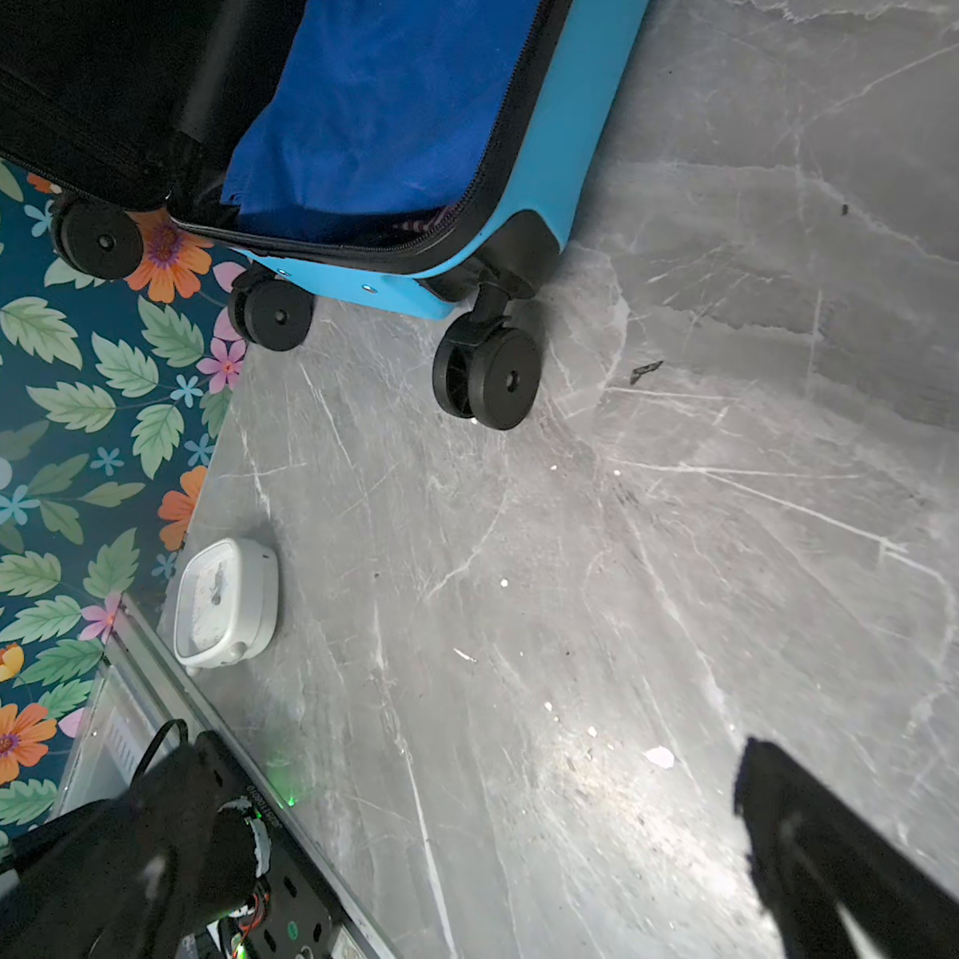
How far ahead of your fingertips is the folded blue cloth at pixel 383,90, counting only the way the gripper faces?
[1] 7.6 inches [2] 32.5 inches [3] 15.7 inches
[3]
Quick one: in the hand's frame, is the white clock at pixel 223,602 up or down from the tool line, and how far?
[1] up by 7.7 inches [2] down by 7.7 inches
[2]
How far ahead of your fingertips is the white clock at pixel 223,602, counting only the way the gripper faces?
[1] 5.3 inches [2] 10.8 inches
[2]
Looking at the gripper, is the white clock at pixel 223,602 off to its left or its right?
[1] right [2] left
[2]
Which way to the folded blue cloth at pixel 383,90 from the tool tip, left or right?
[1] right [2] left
[2]
